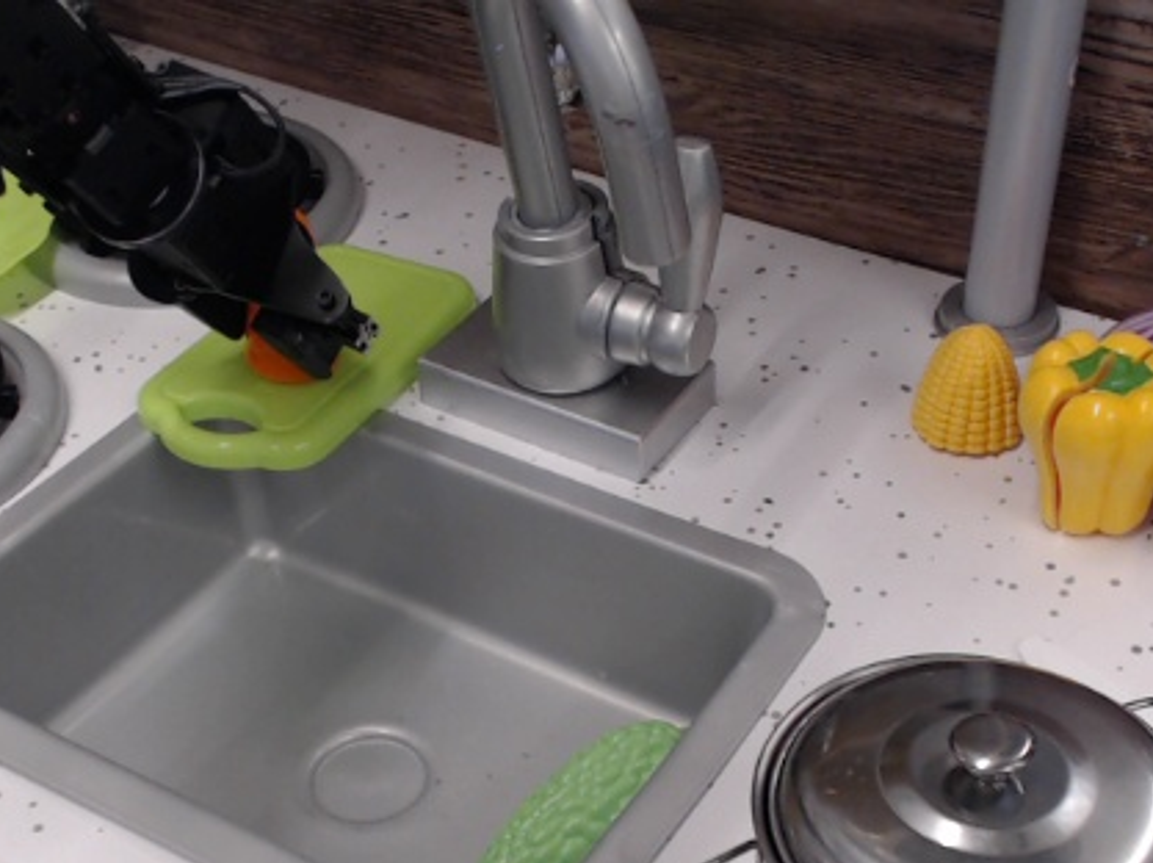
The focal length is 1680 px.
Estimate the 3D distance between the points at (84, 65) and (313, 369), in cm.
14.8
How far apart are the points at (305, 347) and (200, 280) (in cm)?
3.8
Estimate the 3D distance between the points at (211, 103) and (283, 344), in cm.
7.6
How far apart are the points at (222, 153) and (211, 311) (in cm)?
9.3
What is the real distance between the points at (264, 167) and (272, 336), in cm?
5.1
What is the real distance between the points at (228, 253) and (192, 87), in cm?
4.8
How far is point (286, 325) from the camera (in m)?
0.520
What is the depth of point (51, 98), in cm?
40.5
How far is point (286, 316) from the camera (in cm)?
52.0
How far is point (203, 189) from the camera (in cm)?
47.1
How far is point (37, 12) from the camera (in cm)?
37.2
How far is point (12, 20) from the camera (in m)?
0.366
